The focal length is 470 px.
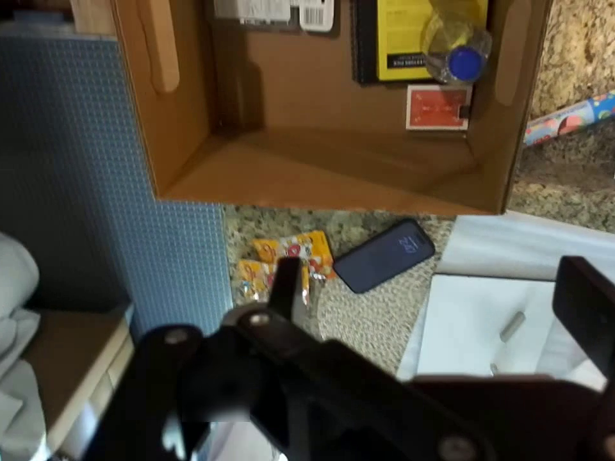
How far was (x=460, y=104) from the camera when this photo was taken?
65.5 cm

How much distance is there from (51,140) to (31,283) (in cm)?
67.3

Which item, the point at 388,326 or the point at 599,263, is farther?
the point at 388,326

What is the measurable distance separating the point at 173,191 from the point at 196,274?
61.43 inches

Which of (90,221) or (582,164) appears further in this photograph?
(90,221)

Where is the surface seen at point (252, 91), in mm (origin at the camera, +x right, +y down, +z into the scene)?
(-81, -205, 704)

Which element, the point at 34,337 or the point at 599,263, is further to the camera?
the point at 34,337

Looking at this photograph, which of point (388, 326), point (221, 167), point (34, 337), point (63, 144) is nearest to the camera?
point (221, 167)

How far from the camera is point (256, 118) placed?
2.377 ft

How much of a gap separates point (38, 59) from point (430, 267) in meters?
1.573

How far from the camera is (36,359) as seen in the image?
74.41 inches

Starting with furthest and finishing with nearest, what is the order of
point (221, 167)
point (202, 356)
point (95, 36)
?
point (95, 36), point (221, 167), point (202, 356)

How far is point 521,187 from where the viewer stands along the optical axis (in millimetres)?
632

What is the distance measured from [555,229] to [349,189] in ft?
1.027

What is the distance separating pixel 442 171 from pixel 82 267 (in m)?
1.906

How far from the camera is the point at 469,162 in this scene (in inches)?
24.68

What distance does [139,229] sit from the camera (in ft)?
6.470

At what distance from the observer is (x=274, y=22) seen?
64.3 centimetres

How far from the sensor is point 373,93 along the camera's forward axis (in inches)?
26.68

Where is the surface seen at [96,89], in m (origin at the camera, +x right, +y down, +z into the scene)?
(-0.723, -0.485, 1.683)

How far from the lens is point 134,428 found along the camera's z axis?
8.4 centimetres

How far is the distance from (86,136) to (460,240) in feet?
5.094

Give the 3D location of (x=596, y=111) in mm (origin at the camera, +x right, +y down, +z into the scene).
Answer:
(409, -169, 636)
